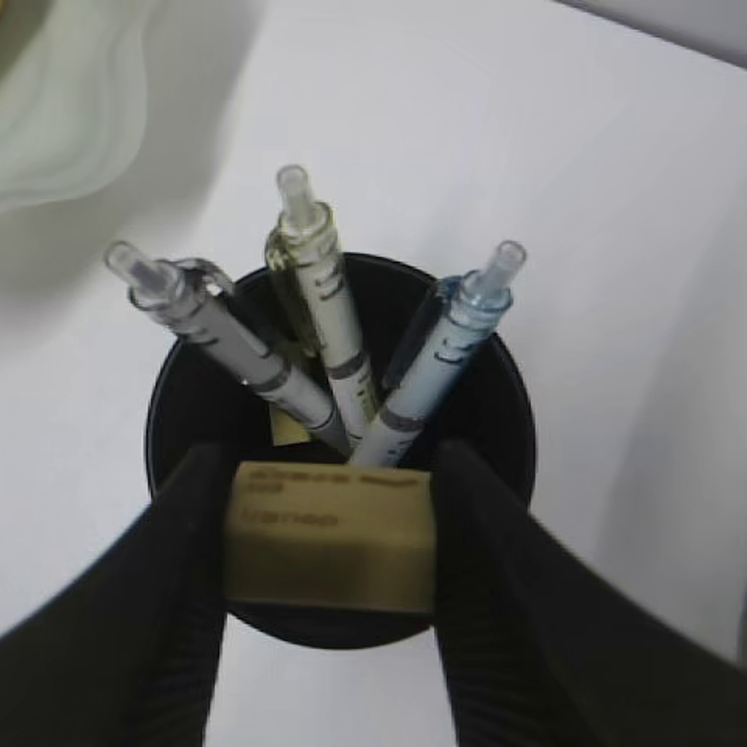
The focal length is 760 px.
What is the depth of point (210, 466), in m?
0.109
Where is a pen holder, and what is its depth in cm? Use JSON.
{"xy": [201, 405], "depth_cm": 18.6}
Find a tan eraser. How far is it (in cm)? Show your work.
Position in the image: (322, 536)
Edge pixels: (225, 529), (435, 543)
Apparent size = √((435 − 225)² + (543 − 529)²) = 210 px
Real size ≈ 2.9 cm
Distance from the camera = focal length × real size ÷ apparent size = 760 × 2.9 ÷ 210 = 10.5 cm
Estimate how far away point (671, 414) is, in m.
0.248
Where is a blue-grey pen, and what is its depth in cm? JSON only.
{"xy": [481, 296], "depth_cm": 14.3}
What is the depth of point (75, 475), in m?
0.254
